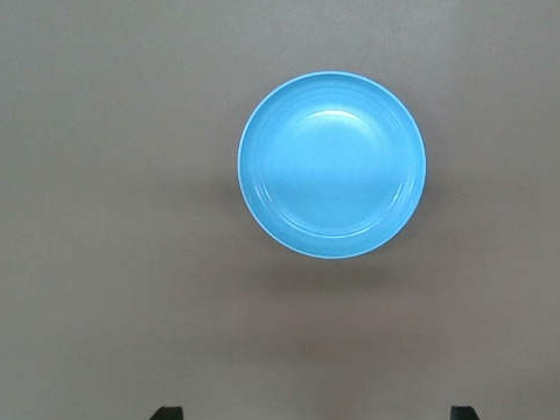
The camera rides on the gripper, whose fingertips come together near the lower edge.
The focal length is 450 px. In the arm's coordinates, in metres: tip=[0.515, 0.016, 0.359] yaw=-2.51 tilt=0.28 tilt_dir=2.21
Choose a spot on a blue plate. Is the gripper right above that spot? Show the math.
Blue plate: at (331, 165)
Where the gripper would land: (335, 186)
Offset right in the picture ≈ -0.003 m
Offset up in the picture ≈ 0.023 m
Picture right, in the arm's axes = (cos(yaw), sin(yaw)) = (cos(-2.51), sin(-2.51)) = (-0.807, -0.590)
Picture up, in the arm's axes = (-sin(yaw), cos(yaw)) = (0.590, -0.807)
Move = offset right * picture right + offset up * picture up = -0.003 * (-0.807, -0.590) + 0.023 * (0.590, -0.807) = (0.016, -0.017) m
New position = tip + move = (0.515, 0.016) + (0.016, -0.017) = (0.531, -0.001) m
Distance to move = sqrt(0.016^2 + (-0.017)^2) = 0.023 m
Lined up (within 0.02 m)? 0.023 >= 0.02, so no
